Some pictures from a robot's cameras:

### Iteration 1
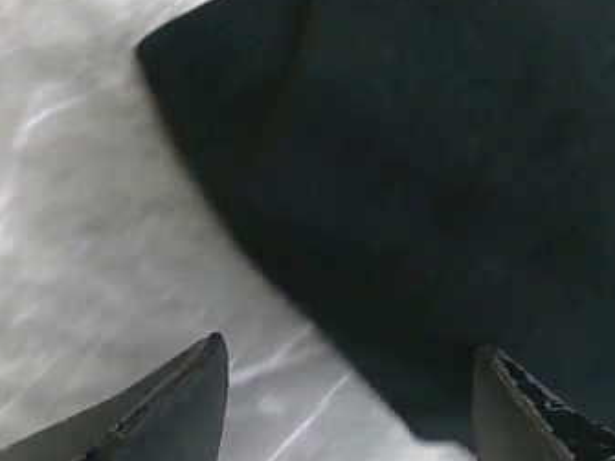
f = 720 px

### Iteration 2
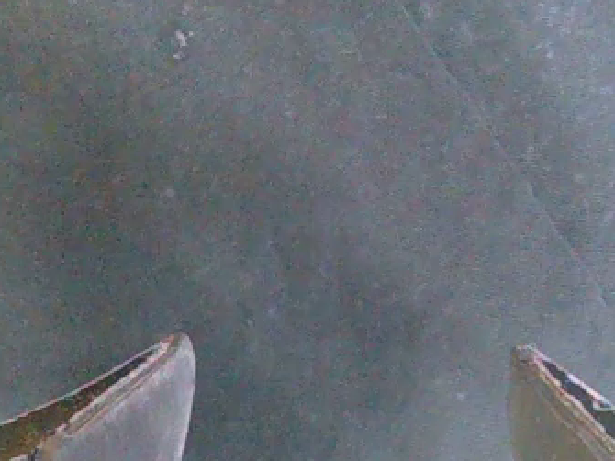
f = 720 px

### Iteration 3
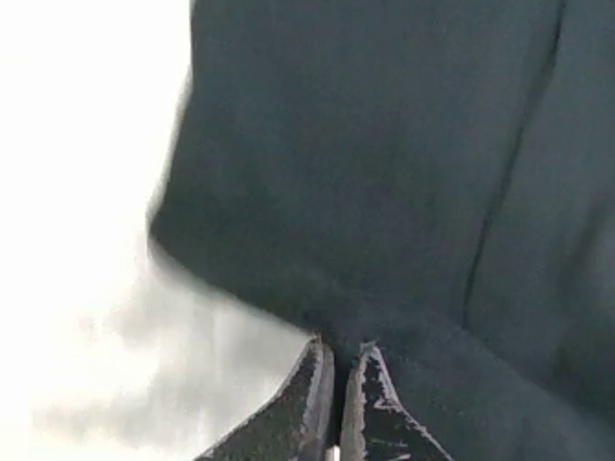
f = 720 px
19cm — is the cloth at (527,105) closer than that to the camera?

Nope

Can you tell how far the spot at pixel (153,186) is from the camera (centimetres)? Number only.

23.3

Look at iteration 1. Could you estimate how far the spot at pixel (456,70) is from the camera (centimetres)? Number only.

16.8

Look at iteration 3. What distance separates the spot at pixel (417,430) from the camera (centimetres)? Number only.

9.4

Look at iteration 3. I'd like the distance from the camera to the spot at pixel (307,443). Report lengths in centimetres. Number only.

9.0

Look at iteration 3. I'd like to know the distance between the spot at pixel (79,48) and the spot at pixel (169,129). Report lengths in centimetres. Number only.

3.4

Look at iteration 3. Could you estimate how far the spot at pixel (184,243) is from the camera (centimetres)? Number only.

23.7

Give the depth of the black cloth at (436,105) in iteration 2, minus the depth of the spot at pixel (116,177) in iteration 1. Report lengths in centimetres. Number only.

3.0

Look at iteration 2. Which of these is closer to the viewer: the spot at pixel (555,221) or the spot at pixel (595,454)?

spot at pixel (595,454)

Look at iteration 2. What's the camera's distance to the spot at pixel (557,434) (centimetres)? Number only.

10.3

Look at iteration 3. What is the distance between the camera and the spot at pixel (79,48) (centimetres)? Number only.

21.8

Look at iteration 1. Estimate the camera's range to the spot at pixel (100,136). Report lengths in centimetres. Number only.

15.1

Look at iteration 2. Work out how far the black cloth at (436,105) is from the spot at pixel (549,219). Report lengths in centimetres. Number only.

5.3

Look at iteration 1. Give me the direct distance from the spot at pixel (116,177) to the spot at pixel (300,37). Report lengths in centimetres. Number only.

4.9

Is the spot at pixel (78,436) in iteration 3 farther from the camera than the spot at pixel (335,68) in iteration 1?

Yep

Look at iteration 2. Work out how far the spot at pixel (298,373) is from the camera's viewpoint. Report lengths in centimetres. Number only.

19.1

